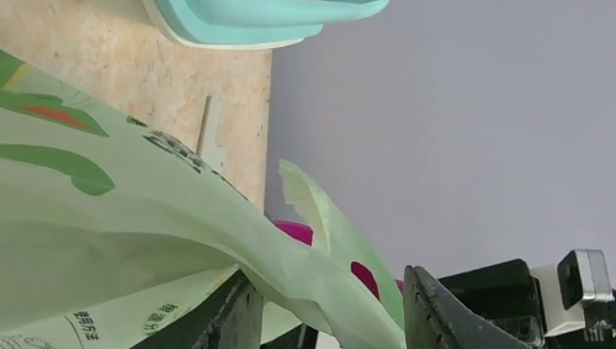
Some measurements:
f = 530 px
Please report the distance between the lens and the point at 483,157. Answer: 35.6 in.
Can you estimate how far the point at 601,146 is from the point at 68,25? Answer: 31.5 in.
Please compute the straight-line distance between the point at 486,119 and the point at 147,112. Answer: 23.0 in.
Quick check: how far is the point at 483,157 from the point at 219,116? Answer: 18.3 in.
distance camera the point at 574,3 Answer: 32.3 in.
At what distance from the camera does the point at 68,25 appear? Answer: 15.7 in.
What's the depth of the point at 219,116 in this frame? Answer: 27.7 in.
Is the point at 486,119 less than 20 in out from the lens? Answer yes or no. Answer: No.
